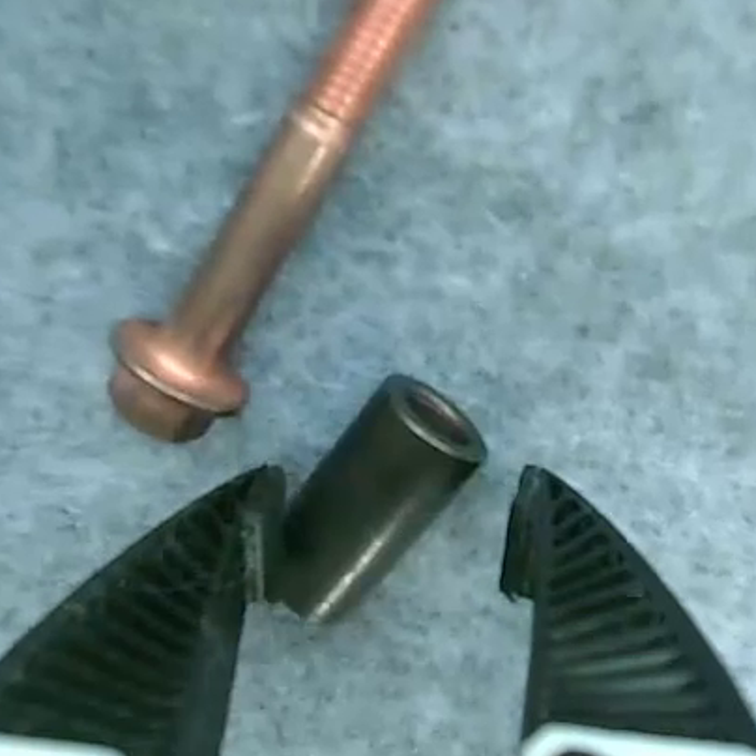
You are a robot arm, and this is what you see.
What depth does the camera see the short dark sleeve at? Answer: 112 millimeters.
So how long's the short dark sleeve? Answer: 37 millimeters.
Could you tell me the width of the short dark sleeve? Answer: 17 millimeters.
